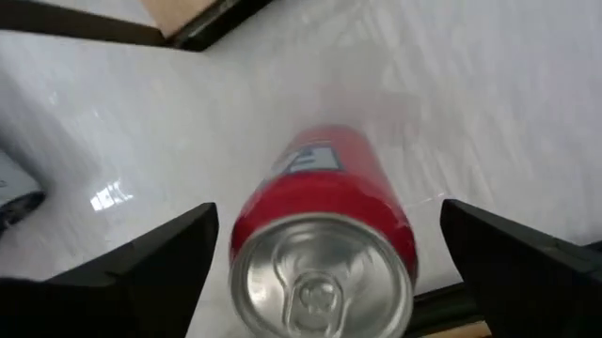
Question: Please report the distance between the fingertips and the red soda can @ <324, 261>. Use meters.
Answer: 0.027 meters

